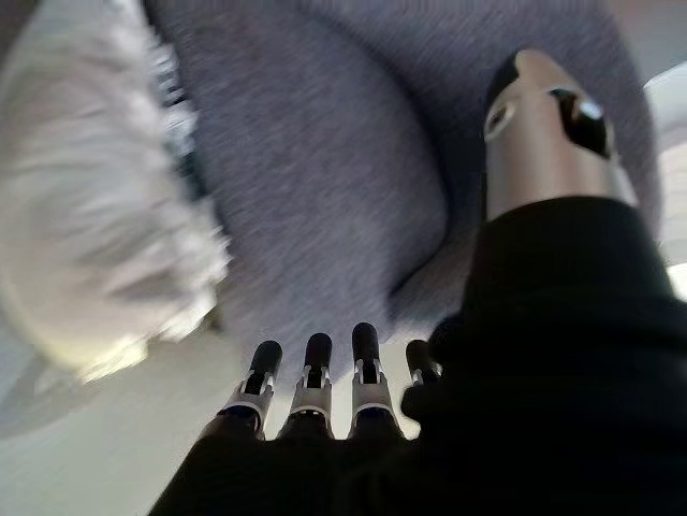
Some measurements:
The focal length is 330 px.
Which is nearer to us in this shot, the surface at x=627, y=52 or the surface at x=306, y=311? Reply in plain English.
Answer: In this photo, of the surface at x=627, y=52 and the surface at x=306, y=311, the one closer to the camera is the surface at x=306, y=311.
Please determine whether the surface at x=190, y=174 is closer to the camera than the surface at x=438, y=274.
Answer: Yes.
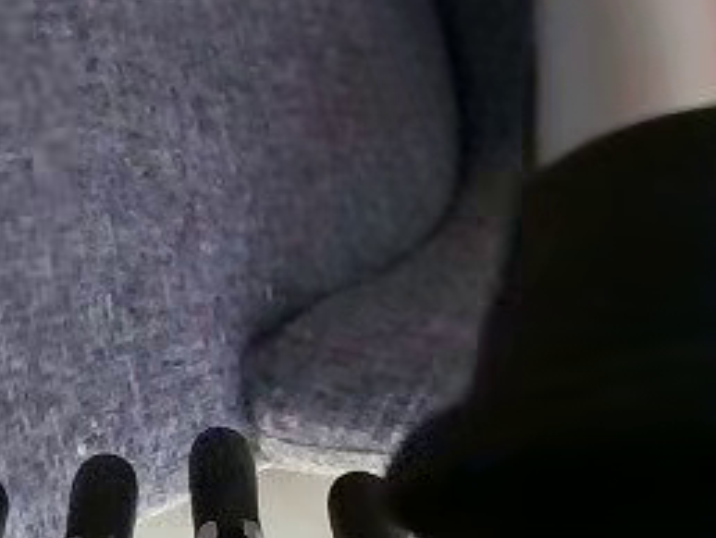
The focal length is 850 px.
Which is nearer to us in this shot, the surface at x=356, y=311 or the surface at x=348, y=26? Reply in plain English.
Answer: In this photo, of the surface at x=356, y=311 and the surface at x=348, y=26, the one closer to the camera is the surface at x=356, y=311.
Please determine whether the surface at x=309, y=428 is closer to the camera than the surface at x=9, y=434.
Answer: No.
